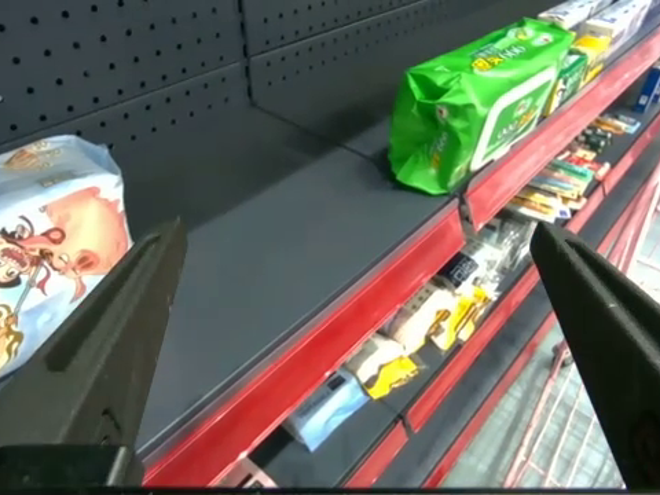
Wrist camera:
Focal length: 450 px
<question>Would lifting the green pack straight up in the picture leave it on the right side of the image?</question>
<answer>yes</answer>
<question>If air were blown at the green pack from the photo's middle outward, which way would the green pack be pushed, left or right?</question>
<answer>right</answer>
